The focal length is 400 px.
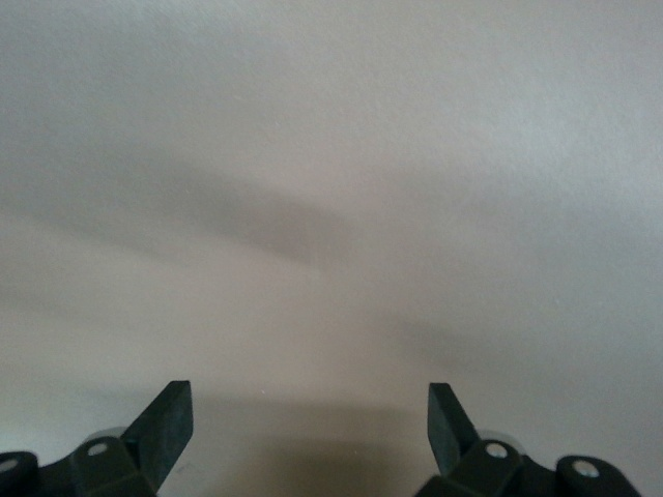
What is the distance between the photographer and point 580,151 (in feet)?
0.79

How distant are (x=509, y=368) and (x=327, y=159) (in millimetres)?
204

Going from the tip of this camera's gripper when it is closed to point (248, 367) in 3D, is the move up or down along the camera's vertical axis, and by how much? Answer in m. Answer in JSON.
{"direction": "down", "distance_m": 0.027}

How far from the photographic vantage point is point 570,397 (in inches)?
12.07

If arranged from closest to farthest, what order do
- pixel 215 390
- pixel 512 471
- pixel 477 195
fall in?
1. pixel 512 471
2. pixel 477 195
3. pixel 215 390

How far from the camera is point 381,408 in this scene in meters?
0.32

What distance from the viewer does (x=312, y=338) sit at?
0.30 m

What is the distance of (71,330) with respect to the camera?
30.9cm

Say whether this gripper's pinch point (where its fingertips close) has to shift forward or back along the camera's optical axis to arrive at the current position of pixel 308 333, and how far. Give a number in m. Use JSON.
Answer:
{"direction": "forward", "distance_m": 0.134}

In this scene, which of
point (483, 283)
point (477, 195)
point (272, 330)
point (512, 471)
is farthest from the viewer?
point (272, 330)

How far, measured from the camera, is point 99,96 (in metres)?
0.24

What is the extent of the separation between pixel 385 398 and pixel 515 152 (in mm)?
203

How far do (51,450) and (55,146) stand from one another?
10.91 inches

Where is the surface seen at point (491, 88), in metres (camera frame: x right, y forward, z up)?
(0.090, 0.230, 0.095)

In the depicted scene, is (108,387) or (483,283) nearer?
(483,283)

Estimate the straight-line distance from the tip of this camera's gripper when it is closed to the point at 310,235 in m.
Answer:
0.13

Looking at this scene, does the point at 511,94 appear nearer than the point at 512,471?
No

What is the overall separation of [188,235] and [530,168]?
22.6 centimetres

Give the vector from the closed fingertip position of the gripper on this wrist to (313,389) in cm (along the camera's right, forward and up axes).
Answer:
(-0.7, 15.3, -4.6)

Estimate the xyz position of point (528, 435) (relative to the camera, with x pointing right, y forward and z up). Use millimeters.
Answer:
(157, 323, -148)

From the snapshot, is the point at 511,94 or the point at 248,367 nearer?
the point at 511,94

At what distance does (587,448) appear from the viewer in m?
0.33

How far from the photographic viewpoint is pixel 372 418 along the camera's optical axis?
32.5 centimetres

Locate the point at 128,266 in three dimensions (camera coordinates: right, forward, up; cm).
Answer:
(-14.7, 28.6, -1.0)

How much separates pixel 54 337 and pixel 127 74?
0.21 metres

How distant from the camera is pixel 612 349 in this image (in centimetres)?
28.9

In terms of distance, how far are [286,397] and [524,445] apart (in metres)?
0.20
